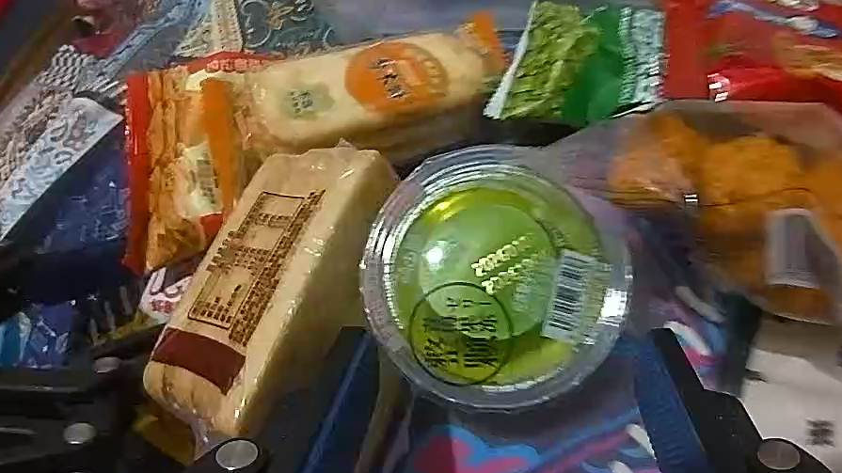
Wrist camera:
Input: If this photo were printed on thin paper and held up to a light, would the green jelly cup look to the left or right of the red biscuit pack when seen from the back?
Output: right
Input: To make the green jelly cup's bounding box enclose the red biscuit pack as well, do you extend it on the right or left side?
Output: right
